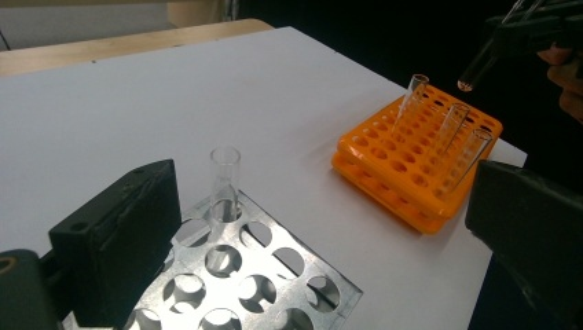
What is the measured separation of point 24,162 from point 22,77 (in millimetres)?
144

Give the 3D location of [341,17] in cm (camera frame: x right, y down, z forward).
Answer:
(21.2, -60.1, 121.3)

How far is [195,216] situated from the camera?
0.166m

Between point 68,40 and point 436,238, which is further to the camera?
point 68,40

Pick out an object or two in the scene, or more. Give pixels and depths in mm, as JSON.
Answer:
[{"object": "metal rack", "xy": [275, 274], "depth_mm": 152}, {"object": "orange rack", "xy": [384, 165], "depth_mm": 279}]

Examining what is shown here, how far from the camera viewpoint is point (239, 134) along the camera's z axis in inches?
13.48

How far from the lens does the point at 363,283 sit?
24.0 cm

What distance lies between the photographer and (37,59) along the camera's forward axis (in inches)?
15.42

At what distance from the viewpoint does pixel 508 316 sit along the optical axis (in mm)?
245

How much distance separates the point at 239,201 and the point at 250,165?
129mm

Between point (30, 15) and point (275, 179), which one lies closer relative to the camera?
point (275, 179)

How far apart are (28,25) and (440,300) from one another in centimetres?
223.9

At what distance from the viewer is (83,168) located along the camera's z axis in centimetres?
26.0

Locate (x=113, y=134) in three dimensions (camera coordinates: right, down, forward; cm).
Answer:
(-17.8, -3.0, 29.8)

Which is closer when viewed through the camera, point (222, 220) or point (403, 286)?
point (222, 220)

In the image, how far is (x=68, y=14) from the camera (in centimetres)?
180.8

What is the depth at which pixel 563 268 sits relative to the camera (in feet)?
0.210

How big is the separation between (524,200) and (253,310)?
11.4 centimetres
